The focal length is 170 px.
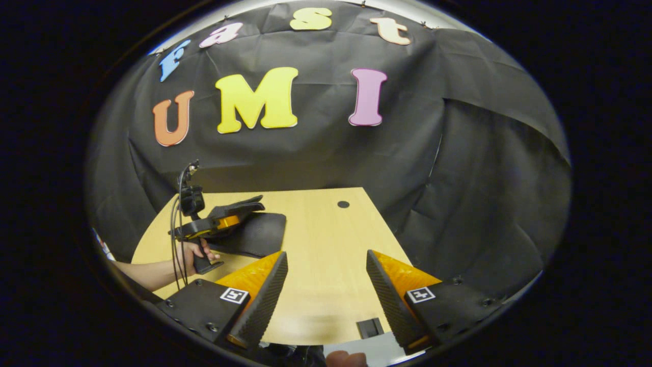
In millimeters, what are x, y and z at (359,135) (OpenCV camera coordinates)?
(143, -254, 661)

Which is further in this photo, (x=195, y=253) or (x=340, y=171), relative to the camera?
(x=340, y=171)

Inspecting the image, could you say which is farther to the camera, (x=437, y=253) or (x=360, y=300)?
(x=437, y=253)

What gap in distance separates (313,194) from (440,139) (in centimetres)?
74.2

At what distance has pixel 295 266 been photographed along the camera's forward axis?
1.359 ft

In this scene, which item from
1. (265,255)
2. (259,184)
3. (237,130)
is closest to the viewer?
(265,255)

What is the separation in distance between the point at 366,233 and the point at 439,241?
669 mm

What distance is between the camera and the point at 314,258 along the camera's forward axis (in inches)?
17.56

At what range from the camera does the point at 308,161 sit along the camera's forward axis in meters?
0.705

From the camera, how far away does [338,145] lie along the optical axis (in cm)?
67.7

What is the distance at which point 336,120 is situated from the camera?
0.606m

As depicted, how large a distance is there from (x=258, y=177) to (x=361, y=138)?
20.07 inches

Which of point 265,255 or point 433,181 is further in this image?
point 433,181

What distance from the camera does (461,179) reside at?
0.635m

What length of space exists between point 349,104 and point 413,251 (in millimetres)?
1116

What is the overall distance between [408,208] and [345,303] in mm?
814

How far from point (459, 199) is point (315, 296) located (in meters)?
0.852

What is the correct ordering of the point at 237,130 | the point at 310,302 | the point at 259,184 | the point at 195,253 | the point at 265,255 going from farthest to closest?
the point at 259,184 → the point at 237,130 → the point at 265,255 → the point at 310,302 → the point at 195,253

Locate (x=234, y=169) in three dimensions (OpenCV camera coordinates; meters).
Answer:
(-0.427, -0.095, 0.668)

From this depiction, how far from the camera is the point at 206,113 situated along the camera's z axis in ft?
1.611

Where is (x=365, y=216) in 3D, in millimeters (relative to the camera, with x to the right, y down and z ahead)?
(155, 128, 624)

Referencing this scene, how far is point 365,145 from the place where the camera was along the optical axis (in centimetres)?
69.5

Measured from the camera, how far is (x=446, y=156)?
2.206 ft
